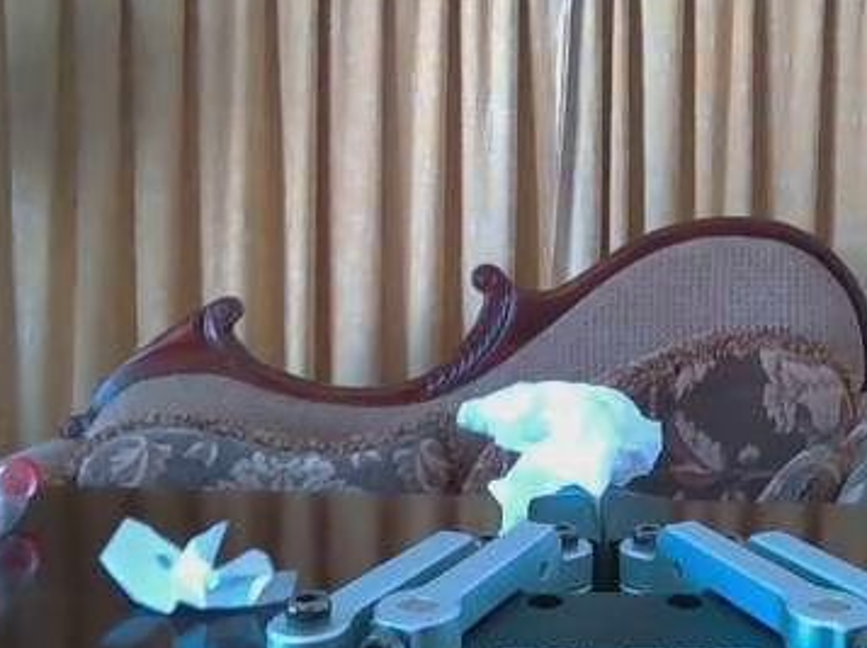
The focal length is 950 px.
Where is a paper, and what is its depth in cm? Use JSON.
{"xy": [163, 576], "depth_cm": 57.1}
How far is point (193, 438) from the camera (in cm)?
176.9
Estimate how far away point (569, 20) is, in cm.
249.3
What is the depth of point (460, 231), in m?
2.554
